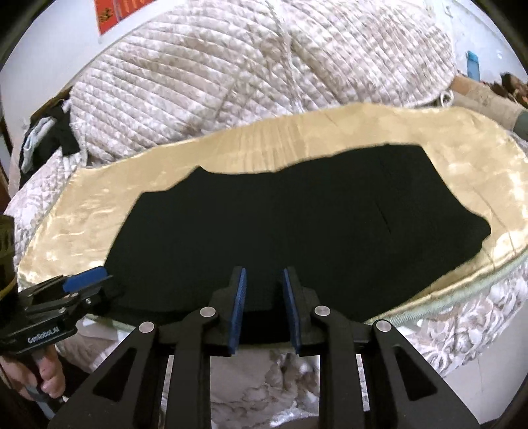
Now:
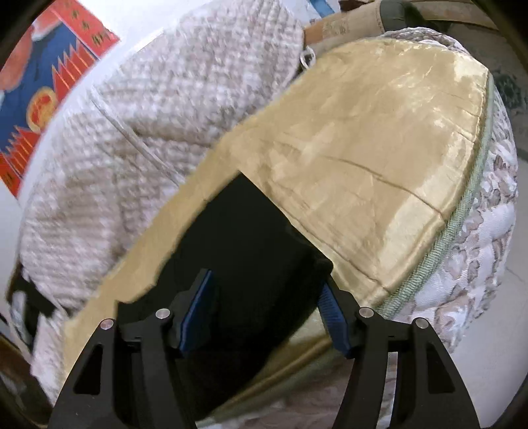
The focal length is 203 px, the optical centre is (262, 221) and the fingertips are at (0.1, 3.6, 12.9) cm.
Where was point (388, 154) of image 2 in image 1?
[500, 208]
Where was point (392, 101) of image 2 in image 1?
[507, 183]
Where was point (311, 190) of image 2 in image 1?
[459, 192]
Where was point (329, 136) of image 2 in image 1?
[467, 170]
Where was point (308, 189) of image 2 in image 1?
[457, 191]
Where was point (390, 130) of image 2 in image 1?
[503, 196]
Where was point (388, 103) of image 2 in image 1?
[505, 182]
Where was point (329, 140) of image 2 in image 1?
[467, 172]
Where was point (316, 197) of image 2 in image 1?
[462, 198]
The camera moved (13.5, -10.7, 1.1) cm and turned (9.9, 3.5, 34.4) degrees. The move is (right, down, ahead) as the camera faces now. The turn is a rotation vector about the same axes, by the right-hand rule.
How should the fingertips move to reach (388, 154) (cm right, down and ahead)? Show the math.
In image 1: (500, 208)
Lens distortion: too large to triangulate
Estimated depth ≈ 13.5 cm
Right of the camera ≈ 10.2 cm
Down from the camera ≈ -5.3 cm
From the fingertips = (right, down, depth) - fingertips = (10.2, -5.3, 13.5) - (0.1, 3.6, 12.9) = (10.1, -8.9, 0.6) cm
Would closing now pinch that exact spot? no
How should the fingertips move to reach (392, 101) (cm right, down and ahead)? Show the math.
In image 1: (507, 183)
Lens distortion: too large to triangulate
Estimated depth ≈ 16.0 cm
Right of the camera ≈ 14.4 cm
Down from the camera ≈ -13.2 cm
From the fingertips = (right, down, depth) - fingertips = (14.4, -13.2, 16.0) - (0.1, 3.6, 12.9) = (14.3, -16.8, 3.1) cm
Would closing now pinch that exact spot? no
